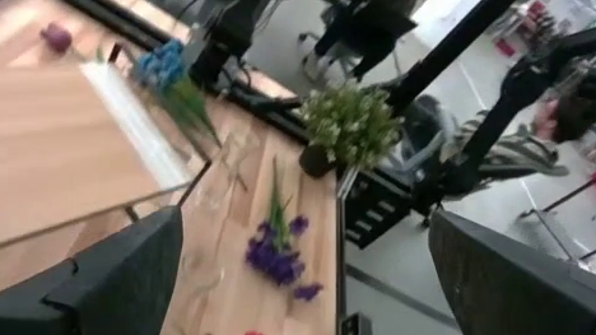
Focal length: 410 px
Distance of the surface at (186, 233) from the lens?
roughly 59.6 centimeters
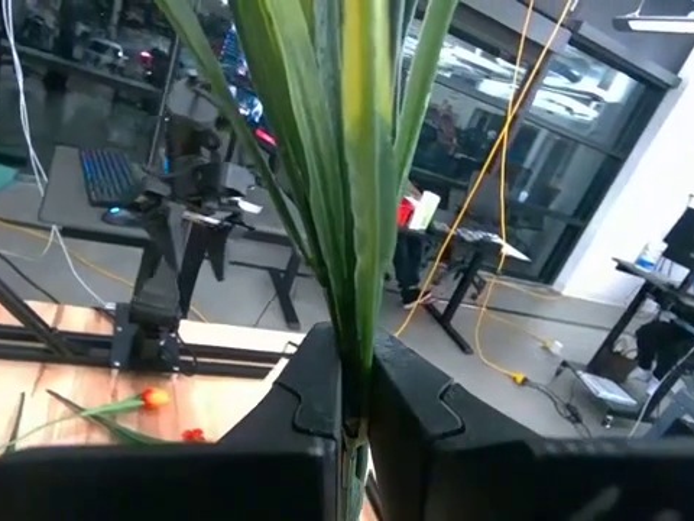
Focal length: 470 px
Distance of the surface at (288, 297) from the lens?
roughly 298.7 centimeters
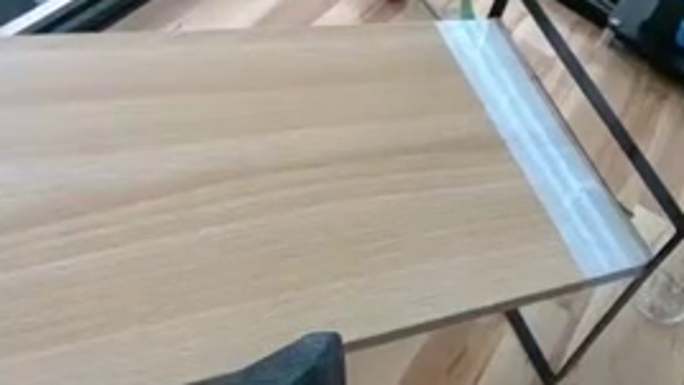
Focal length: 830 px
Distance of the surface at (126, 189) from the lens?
roughly 38.8 centimeters
